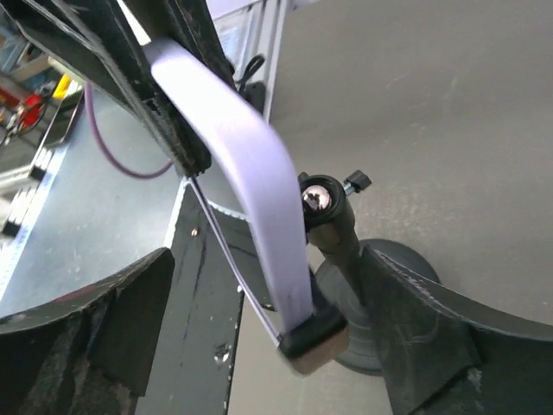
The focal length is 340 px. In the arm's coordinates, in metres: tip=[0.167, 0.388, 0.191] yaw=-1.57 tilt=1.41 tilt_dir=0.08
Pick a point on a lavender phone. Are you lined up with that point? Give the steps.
Lavender phone: pixel (251, 164)
Going straight down, the gripper lands at: (354, 325)
Error right in the image ~ 0.035 m (measured parallel to the ground, though from here the point appears left of the landing spot)
Error up in the image ~ -0.017 m (measured parallel to the ground, though from here the point appears above the landing spot)
Image right, in the arm's axes = (cos(yaw), sin(yaw)) = (cos(-1.57), sin(-1.57)) = (0.001, -1.000)
Image up, in the arm's axes = (-sin(yaw), cos(yaw)) = (1.000, 0.001)
Move = error right * image right + error up * image up = 0.035 * (0.001, -1.000) + (-0.017) * (1.000, 0.001) = (-0.017, -0.035) m
Goal = tip + move = (0.167, 0.388) + (-0.017, -0.035) = (0.150, 0.353) m
Distance to move = sqrt((-0.017)**2 + (-0.035)**2) = 0.039 m
Lined up (within 0.02 m)? 0.039 >= 0.02, so no
